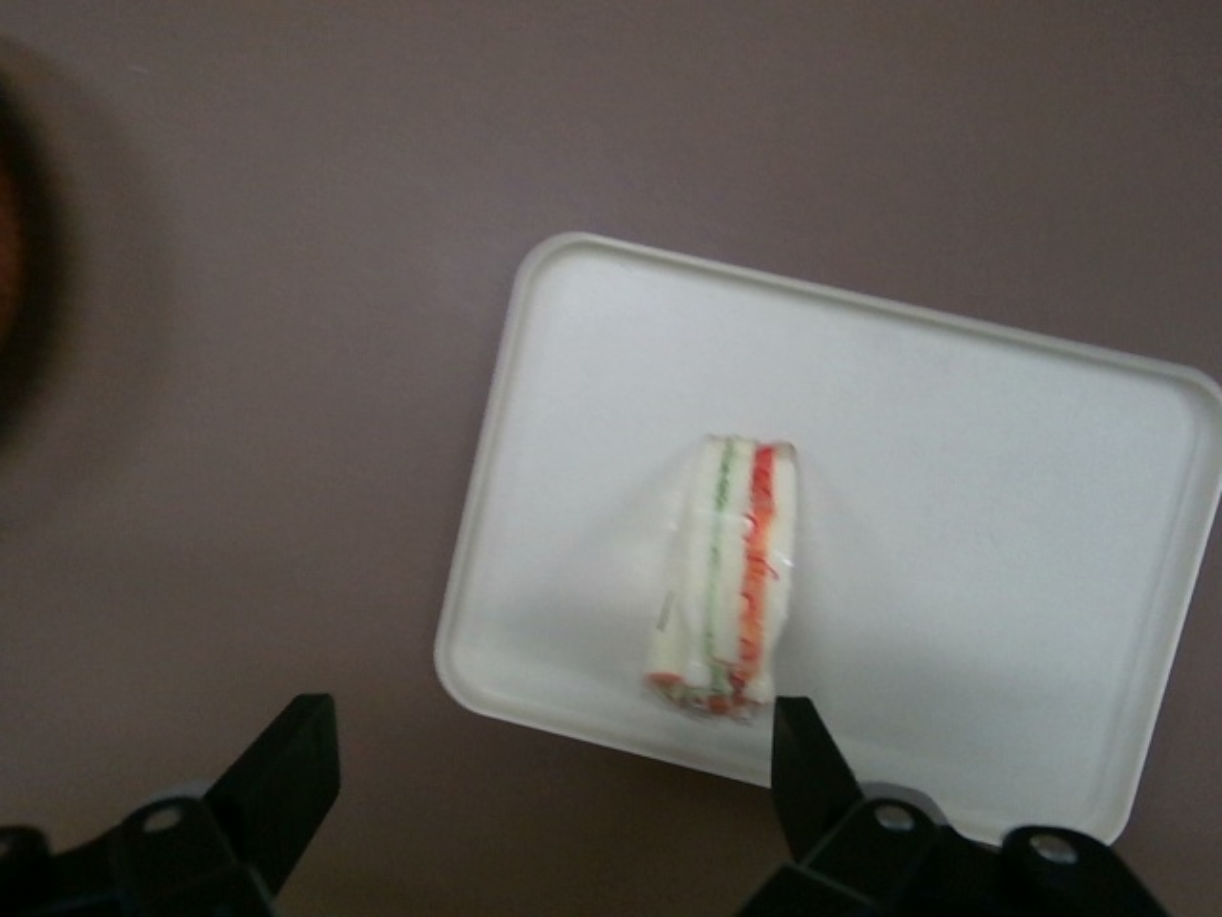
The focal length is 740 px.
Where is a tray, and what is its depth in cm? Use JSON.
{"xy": [955, 459], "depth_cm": 39.0}
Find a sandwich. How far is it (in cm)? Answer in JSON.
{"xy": [726, 572], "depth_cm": 36.5}
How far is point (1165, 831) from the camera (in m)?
0.391
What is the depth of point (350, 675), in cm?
42.0
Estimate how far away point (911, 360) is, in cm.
38.9
